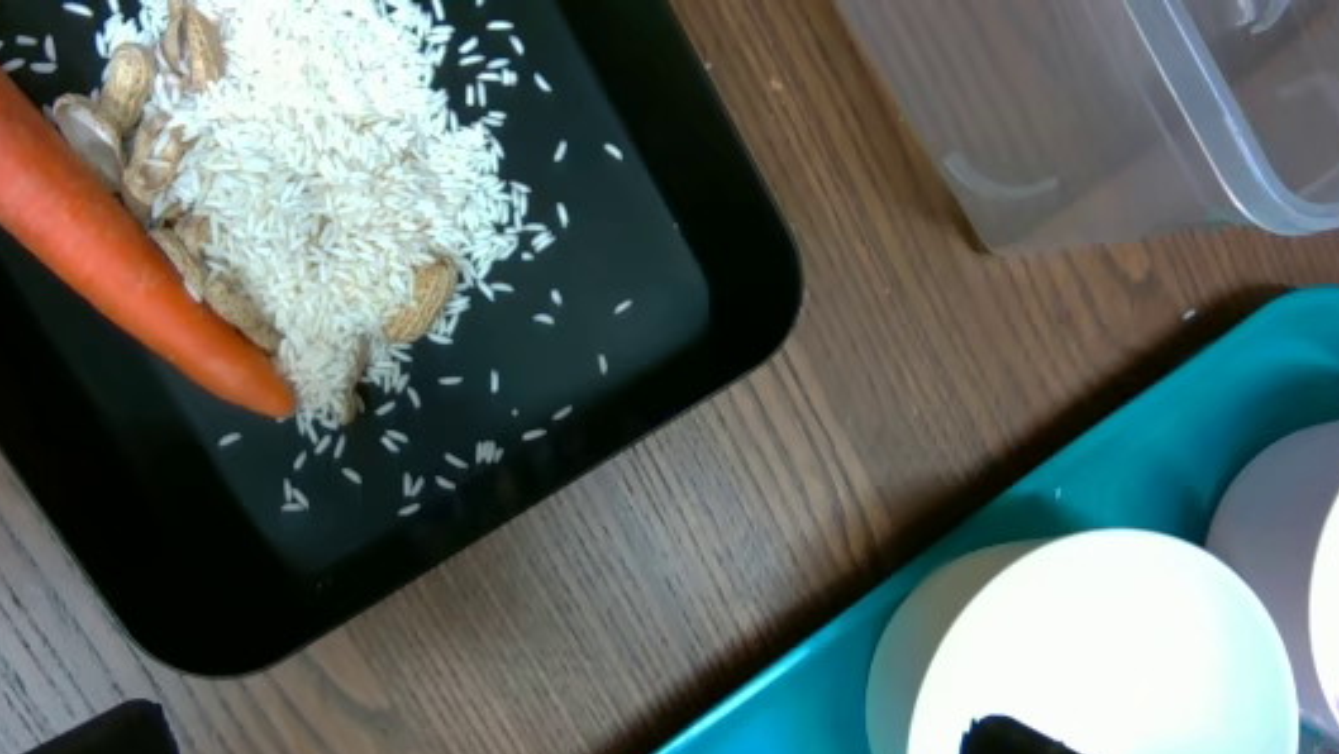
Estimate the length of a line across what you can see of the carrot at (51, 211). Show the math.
Real span ≈ 2.3 cm
Opposite edges: (22, 244), (87, 171)
Apparent span = √((87 - 22)² + (244 - 171)²) = 98 px
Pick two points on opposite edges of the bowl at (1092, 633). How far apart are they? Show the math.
Real span ≈ 11.9 cm
Opposite edges: (871, 751), (1287, 663)
Apparent span = √((1287 - 871)² + (751 - 663)²) = 425 px
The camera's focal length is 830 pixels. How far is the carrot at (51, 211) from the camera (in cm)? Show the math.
Distance = focal length · real span / apparent span = 830 · 2.3 / 98 = 19.5 cm
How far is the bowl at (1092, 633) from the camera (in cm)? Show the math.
Distance = focal length · real span / apparent span = 830 · 11.9 / 425 = 23.2 cm
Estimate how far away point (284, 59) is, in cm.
20.9
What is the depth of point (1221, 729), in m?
0.246
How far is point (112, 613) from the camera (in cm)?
18.1
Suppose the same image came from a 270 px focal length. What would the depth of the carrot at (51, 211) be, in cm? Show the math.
Distance = focal length · real span / apparent span = 270 · 2.3 / 98 = 6.3 cm
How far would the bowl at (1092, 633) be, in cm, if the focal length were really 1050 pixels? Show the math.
Distance = focal length · real span / apparent span = 1050 · 11.9 / 425 = 29.4 cm
